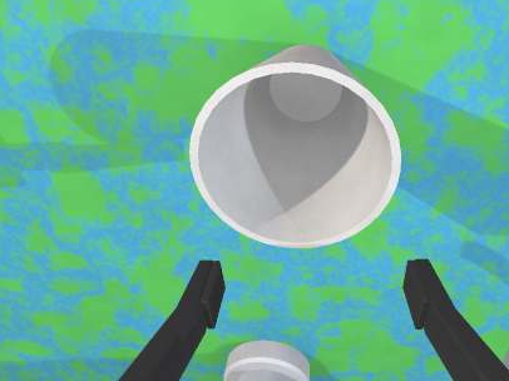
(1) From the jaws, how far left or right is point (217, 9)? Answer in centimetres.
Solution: Something like 5.6 centimetres to the left.
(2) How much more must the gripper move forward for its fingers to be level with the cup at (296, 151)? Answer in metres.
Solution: The cup at (296, 151): 0.077 metres.
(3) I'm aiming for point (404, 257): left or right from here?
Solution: Right, no doubt.
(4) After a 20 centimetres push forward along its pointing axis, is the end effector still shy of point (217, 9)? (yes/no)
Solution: No
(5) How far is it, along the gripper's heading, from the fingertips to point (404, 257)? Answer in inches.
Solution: Approximately 4.4 inches.
